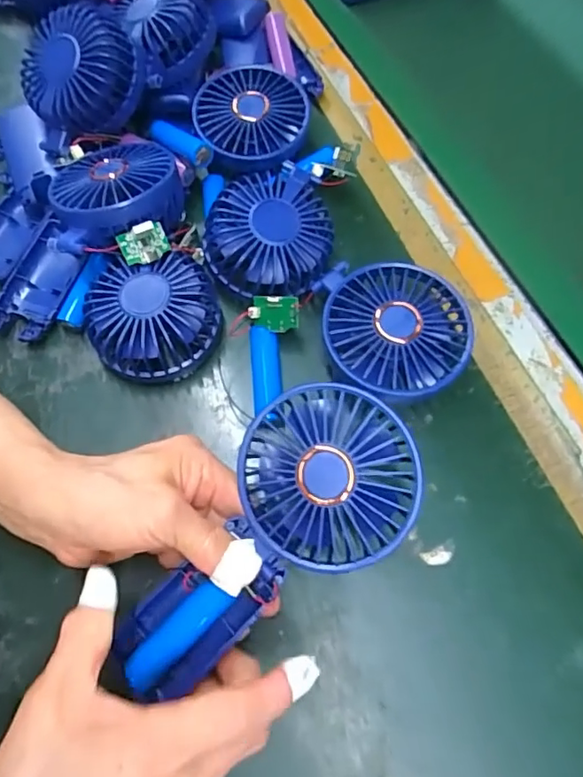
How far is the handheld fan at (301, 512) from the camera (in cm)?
27.3
